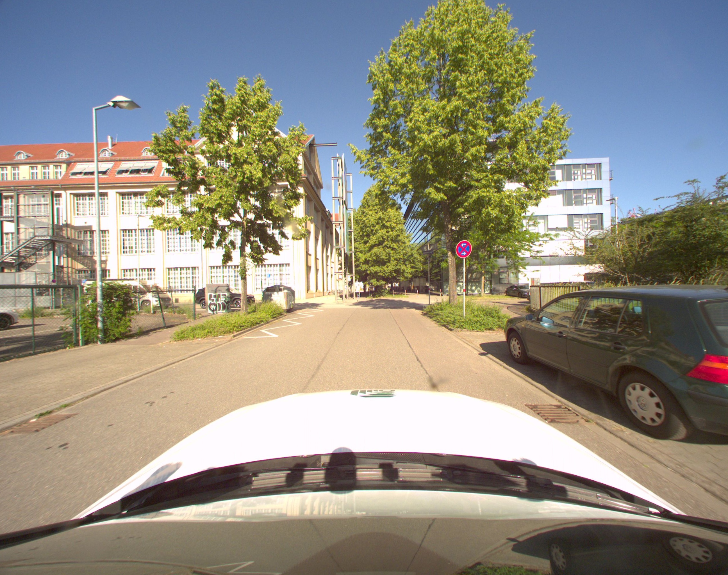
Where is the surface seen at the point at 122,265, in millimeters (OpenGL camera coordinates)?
(-32785, 2670, -36126)

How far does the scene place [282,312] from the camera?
14.5 meters

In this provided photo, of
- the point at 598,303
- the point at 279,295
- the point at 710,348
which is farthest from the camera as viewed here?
the point at 279,295

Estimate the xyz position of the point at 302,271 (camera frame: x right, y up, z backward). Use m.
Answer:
(-8.74, 1.91, -35.66)

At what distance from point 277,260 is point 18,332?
2426cm

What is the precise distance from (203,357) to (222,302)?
1110 centimetres

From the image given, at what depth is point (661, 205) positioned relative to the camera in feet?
51.0

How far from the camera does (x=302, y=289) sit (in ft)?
117

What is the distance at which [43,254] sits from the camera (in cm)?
3139

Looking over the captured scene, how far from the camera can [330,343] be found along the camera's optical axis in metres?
7.43

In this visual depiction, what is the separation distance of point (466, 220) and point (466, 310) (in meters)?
3.77

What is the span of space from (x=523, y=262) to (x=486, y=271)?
6017 millimetres

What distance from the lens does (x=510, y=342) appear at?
5.51m

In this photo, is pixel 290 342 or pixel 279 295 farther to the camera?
pixel 279 295

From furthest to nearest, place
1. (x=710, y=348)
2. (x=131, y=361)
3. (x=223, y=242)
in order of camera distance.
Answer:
(x=223, y=242) → (x=131, y=361) → (x=710, y=348)

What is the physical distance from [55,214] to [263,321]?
126 feet

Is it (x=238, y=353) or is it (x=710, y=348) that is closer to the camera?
(x=710, y=348)

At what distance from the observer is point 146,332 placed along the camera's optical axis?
34.3 feet

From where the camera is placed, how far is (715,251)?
12.3 metres

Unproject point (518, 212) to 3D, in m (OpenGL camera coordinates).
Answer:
(5.02, 2.42, -9.13)

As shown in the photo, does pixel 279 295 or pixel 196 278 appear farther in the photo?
pixel 196 278

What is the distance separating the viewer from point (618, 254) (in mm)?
9840

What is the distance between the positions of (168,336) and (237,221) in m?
5.41
